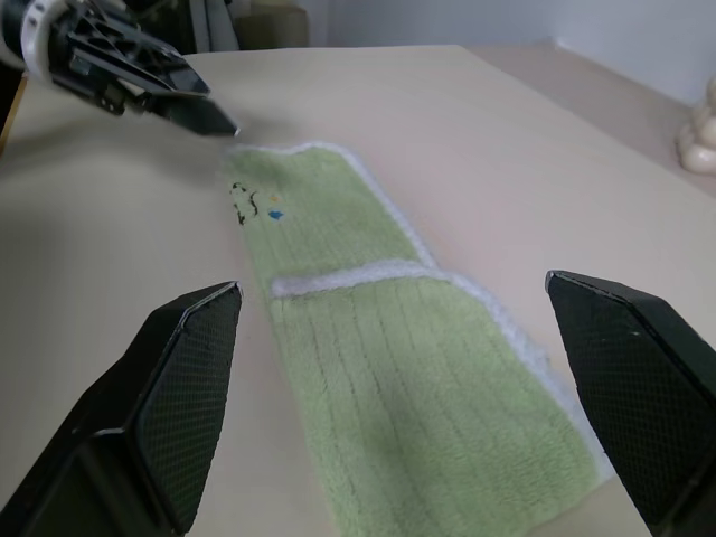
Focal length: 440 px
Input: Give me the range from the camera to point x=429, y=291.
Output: Maybe 10.7 in.
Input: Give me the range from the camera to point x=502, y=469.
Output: Maybe 7.5 in.
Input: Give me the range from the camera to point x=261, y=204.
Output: Maybe 13.0 in.
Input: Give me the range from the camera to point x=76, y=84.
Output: Maybe 10.8 in.
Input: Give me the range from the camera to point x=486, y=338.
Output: Maybe 9.8 in.
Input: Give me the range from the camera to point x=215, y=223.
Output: Maybe 12.4 in.
